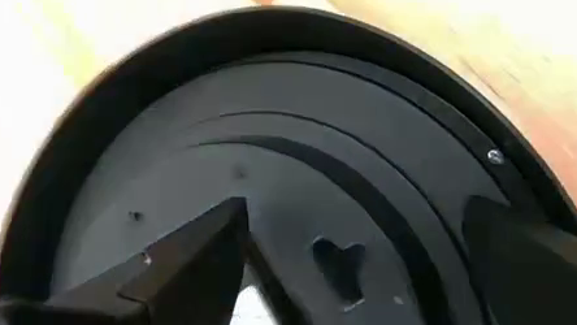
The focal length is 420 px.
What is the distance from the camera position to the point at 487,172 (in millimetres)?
101

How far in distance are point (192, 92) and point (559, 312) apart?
11.9 centimetres

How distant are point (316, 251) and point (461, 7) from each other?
0.302 ft

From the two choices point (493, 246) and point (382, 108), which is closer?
point (493, 246)

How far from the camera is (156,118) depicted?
151mm

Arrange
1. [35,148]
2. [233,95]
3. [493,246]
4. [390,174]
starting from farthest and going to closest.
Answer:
[35,148], [233,95], [390,174], [493,246]

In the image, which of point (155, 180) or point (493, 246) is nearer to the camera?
point (493, 246)

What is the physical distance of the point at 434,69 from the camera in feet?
0.34

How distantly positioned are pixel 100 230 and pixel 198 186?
0.04 m

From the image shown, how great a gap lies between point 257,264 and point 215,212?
3.4 centimetres

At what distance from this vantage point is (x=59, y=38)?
8.66 inches

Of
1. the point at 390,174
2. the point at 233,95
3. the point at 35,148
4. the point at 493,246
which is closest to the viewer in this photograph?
the point at 493,246

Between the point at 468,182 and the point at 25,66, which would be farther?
the point at 25,66

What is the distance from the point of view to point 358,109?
11.5 centimetres

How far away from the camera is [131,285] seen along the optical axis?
6.3 cm

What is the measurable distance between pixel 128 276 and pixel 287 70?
0.08 m

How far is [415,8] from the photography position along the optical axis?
0.14 metres

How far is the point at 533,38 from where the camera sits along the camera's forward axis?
123 millimetres

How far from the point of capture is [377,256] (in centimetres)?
10.6

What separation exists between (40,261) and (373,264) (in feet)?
0.43

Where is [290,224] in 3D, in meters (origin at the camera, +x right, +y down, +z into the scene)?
(0.001, 0.017, 0.115)

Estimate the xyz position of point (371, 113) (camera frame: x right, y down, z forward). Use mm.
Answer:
(23, -13, 113)

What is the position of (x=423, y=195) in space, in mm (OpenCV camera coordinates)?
(34, 8, 106)
